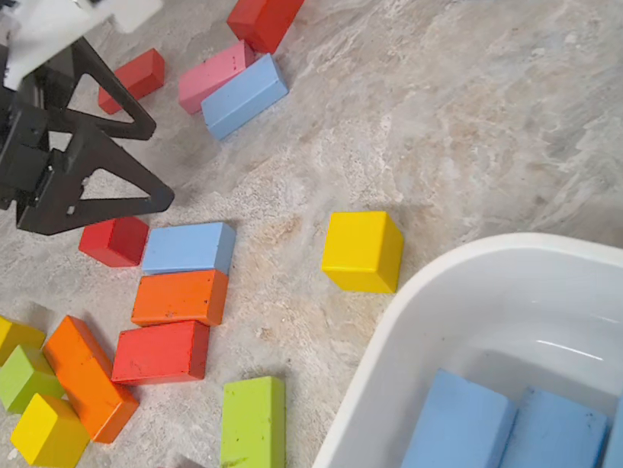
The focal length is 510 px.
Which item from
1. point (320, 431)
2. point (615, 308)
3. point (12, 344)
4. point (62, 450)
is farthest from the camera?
point (12, 344)

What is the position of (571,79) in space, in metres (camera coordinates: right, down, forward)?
(0.134, -0.074, 0.270)

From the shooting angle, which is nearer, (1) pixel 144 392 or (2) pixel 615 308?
(2) pixel 615 308

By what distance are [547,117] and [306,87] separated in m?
0.160

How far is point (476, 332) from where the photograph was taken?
226mm

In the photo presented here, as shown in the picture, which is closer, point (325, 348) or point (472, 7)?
point (325, 348)

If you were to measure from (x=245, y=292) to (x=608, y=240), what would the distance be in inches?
7.54

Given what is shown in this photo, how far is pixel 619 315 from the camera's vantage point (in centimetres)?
18.7

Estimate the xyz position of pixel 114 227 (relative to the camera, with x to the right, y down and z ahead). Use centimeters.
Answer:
(-13.5, -0.4, 34.8)

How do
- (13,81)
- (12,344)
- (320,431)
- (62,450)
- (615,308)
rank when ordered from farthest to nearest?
(12,344), (62,450), (13,81), (320,431), (615,308)

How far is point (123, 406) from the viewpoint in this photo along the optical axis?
0.305m

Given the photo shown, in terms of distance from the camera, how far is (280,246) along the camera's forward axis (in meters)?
0.312

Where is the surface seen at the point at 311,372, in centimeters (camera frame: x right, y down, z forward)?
(-0.1, 6.8, 26.9)

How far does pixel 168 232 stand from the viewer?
34.1 cm

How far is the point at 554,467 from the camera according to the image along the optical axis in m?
0.188

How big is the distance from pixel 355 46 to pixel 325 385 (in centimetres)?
21.3

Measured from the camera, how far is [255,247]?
322 mm

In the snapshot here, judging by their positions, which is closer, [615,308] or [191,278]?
[615,308]

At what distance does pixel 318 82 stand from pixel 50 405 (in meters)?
0.258

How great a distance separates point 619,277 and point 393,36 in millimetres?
223

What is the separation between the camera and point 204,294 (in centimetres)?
30.5

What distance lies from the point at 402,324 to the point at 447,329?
34 mm

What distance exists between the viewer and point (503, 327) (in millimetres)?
225
